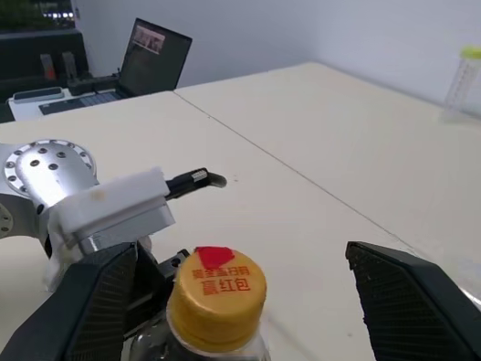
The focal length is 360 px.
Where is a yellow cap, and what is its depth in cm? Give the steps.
Position in the image: (216, 301)
Edge pixels: (202, 350), (232, 250)
Size in pixels = √((232 - 202)² + (350 - 250)²) = 104 px
Real size ≈ 3.4 cm
Depth = focal length × real size / size in pixels = 360 × 3.4 / 104 = 11.8 cm
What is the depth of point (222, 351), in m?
0.115
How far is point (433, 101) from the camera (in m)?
0.643
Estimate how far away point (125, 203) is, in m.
0.143
